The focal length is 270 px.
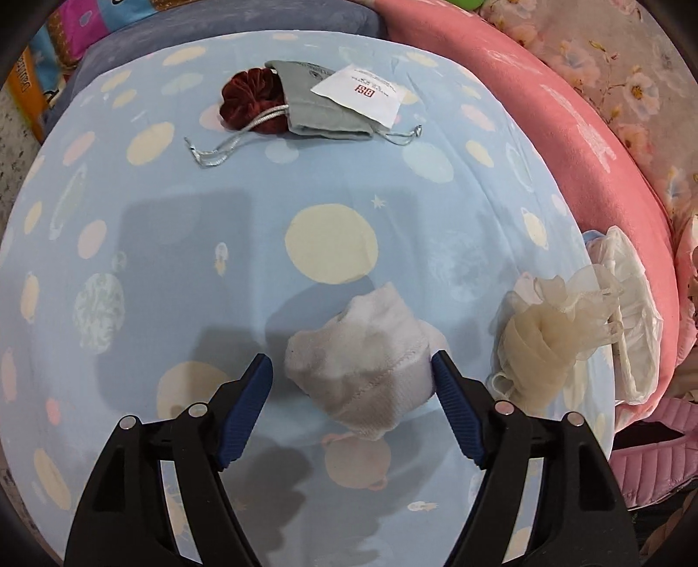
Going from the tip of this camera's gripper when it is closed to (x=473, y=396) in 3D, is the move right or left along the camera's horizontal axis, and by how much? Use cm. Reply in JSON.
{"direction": "right", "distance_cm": 4.3}

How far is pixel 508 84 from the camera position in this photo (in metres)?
0.311

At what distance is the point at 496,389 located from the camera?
14.5 cm

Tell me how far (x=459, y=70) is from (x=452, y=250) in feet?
1.218

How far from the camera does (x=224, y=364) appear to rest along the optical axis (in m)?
0.121

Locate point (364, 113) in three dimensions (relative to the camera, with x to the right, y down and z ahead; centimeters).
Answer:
(1.1, -12.8, 17.3)

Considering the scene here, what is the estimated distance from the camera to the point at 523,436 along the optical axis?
0.056 m

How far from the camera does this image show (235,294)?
13.4 centimetres

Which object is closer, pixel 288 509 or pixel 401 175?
pixel 288 509

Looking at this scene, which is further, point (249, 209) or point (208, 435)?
point (249, 209)

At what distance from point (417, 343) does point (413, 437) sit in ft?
0.207

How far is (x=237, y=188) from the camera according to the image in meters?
0.153

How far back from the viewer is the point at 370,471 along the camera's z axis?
11.8 centimetres

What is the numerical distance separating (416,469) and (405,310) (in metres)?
0.094

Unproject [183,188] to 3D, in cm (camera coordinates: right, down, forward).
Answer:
(-11.0, -6.3, 14.5)

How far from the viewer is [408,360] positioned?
105 millimetres

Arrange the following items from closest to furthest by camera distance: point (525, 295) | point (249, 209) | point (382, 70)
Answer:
point (249, 209) → point (525, 295) → point (382, 70)

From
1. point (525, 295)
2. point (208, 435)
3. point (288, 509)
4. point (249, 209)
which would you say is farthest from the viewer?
point (525, 295)

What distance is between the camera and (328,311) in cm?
14.2

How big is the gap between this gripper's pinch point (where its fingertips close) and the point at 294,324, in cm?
3.2

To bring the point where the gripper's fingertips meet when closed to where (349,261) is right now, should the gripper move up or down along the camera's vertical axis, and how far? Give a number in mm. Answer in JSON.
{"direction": "up", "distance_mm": 47}

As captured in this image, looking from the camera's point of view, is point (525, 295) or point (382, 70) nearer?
point (525, 295)

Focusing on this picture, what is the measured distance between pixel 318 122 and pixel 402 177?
0.072 m

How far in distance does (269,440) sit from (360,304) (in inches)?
3.27

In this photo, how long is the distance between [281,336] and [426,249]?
10.3 centimetres

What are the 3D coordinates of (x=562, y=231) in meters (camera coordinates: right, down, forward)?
(0.231, -0.056, 0.220)

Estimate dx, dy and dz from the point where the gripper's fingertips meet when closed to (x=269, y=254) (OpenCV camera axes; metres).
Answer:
(-0.045, -0.050, 0.014)
